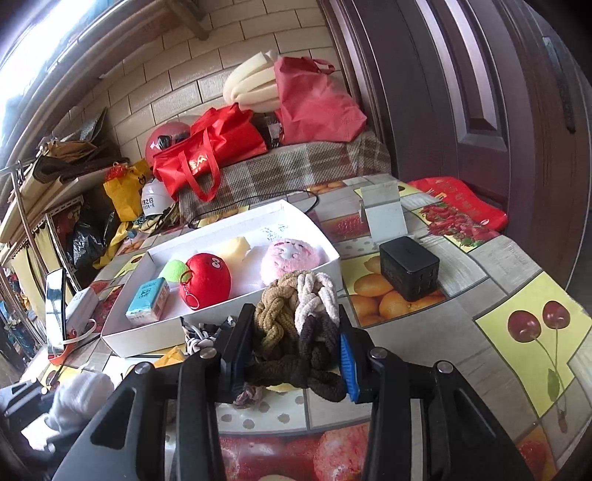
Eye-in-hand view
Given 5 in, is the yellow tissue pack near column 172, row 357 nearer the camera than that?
No.
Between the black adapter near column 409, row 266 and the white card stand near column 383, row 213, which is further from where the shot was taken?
The white card stand.
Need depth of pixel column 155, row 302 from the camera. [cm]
~25.7 cm.
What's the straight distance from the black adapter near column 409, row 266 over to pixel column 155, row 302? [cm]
~30.0 cm.
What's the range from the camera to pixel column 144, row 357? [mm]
~208 mm.
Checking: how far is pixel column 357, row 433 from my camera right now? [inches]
~4.3 in.
